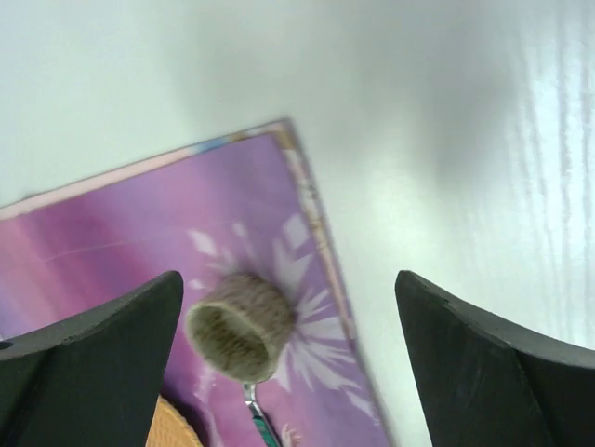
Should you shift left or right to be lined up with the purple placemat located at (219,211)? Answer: left
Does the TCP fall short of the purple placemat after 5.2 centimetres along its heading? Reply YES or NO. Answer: YES
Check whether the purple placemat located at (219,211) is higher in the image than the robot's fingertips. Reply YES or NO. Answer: YES
